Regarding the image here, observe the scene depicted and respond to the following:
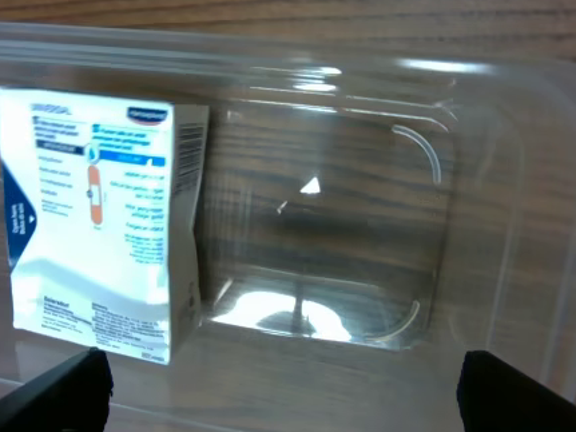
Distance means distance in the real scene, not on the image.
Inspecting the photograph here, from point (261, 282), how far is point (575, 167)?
14.5 centimetres

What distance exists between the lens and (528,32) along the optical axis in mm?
173

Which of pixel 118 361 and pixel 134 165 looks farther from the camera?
pixel 118 361

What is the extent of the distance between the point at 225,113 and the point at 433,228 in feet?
0.353

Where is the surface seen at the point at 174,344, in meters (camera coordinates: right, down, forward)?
(-0.048, 0.054, 0.182)

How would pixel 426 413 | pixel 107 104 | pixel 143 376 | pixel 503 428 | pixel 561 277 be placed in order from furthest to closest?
1. pixel 143 376
2. pixel 426 413
3. pixel 561 277
4. pixel 107 104
5. pixel 503 428

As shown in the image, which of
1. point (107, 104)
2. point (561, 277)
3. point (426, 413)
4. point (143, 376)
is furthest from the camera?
point (143, 376)

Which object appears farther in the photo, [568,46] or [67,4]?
[67,4]

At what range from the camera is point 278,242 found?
0.207 metres

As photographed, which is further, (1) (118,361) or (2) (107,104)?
(1) (118,361)

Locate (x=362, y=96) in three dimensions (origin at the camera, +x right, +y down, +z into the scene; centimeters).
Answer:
(3.2, -5.1, 18.8)

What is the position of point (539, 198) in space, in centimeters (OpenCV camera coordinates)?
(10.6, -0.7, 18.4)

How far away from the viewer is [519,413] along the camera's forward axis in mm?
71

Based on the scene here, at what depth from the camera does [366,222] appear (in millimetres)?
198

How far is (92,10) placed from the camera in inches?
7.87

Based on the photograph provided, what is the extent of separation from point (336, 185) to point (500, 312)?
0.093m

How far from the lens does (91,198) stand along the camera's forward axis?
0.168 metres

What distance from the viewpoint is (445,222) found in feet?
0.632

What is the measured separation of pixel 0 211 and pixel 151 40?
125 mm

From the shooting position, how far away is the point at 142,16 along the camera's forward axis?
0.645 feet

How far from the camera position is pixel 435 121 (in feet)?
0.607

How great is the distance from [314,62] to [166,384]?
0.182 meters

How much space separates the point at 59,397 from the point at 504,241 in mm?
178
